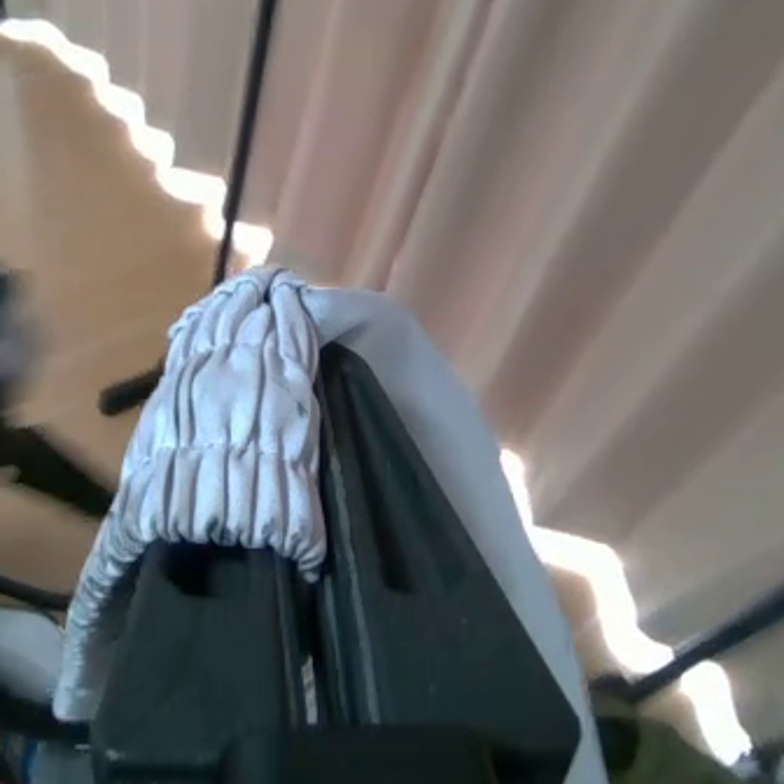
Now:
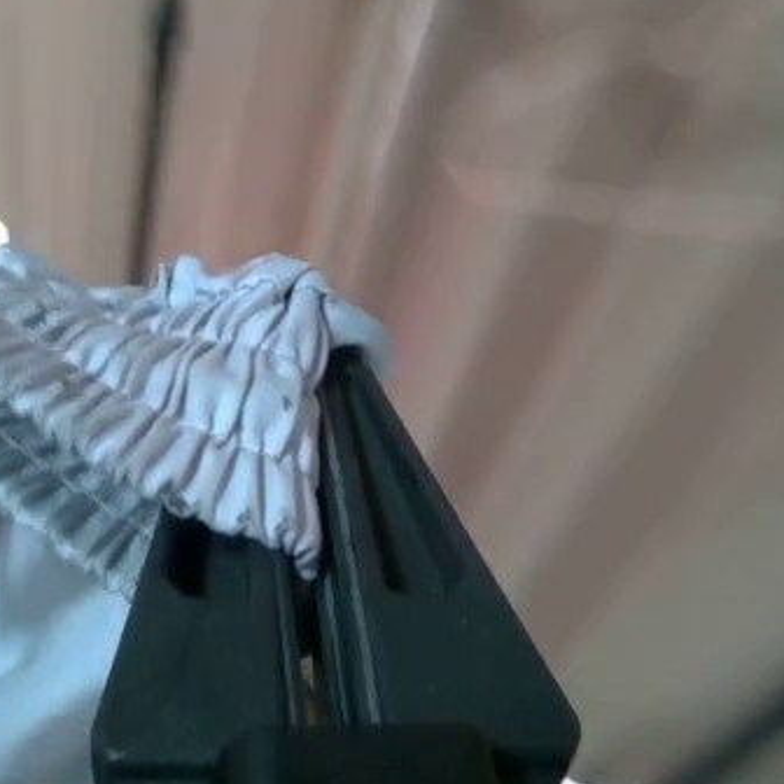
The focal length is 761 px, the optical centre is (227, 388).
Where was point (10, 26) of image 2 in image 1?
out of view
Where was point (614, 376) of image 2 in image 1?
[758, 222]
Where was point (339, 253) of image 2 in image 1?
[466, 84]
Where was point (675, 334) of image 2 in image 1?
out of view
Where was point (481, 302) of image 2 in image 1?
[619, 138]
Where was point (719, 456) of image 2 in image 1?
out of view
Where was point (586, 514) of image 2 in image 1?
[702, 371]
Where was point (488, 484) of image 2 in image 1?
[599, 337]
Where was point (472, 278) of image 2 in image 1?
[612, 111]
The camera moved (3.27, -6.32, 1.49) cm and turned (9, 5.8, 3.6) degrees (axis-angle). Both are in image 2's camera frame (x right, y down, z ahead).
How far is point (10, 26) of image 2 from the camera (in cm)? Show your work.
Match in image 1: out of view, so can't triangulate
Depth ≈ 122.4 cm
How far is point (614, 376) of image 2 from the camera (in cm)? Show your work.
Match in image 1: (758, 222)
Lens distortion: too large to triangulate
Depth ≈ 82.9 cm
